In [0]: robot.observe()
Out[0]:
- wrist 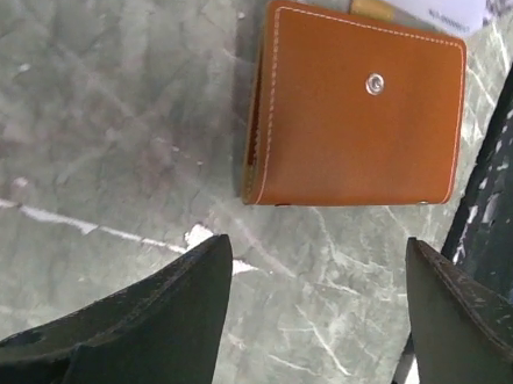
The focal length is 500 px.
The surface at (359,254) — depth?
23.7 centimetres.

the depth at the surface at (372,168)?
21.2 centimetres.

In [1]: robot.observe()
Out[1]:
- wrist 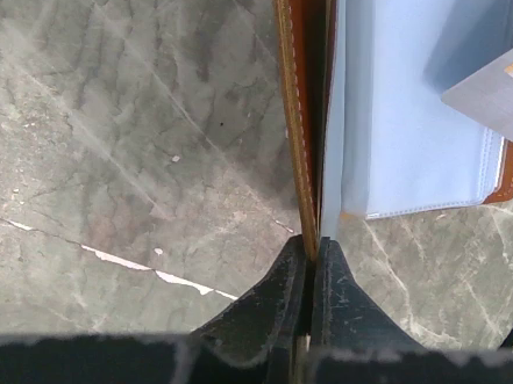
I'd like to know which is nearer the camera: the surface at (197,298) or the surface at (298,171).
The surface at (298,171).

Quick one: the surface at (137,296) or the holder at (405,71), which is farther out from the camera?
The surface at (137,296).

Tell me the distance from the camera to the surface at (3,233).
17.9 centimetres.

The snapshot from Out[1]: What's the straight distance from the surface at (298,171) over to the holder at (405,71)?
7.4 centimetres.

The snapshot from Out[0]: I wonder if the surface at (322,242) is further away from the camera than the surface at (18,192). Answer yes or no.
Yes.

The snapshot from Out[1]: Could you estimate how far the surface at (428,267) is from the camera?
22.8 centimetres.

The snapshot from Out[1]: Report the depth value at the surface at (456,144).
18.0 centimetres.

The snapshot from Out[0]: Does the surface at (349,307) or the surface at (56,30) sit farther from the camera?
The surface at (349,307).

